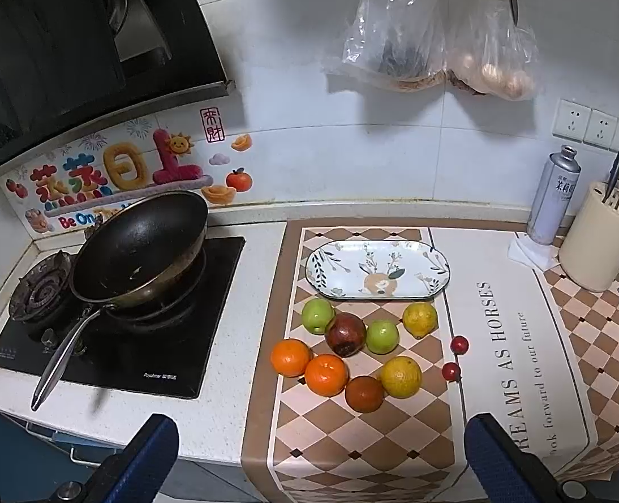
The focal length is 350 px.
Give a pixel on any yellow citrus, and its distance along the optical axis in cm. Write 'n/a' for anything that's not in the picture.
[400, 377], 45 cm

Point to an empty oval plate, then give the depth in cm. Write 'n/a' for anything that's not in the picture.
[378, 269], 68 cm

Locate a pale lemon and estimate the distance from the camera (cm). Write 'n/a' for anything that's not in the picture.
[419, 319], 54 cm

distance from camera to pixel [496, 318]? A rough figure will do. Tell me briefly.
I'd estimate 57 cm.

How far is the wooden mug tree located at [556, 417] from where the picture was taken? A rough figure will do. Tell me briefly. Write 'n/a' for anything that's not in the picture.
n/a

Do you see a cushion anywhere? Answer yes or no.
no

What distance separates pixel [425, 495] from the camera? A rough figure will do. Tell me briefly.
The camera is 48 cm from pixel [425, 495].

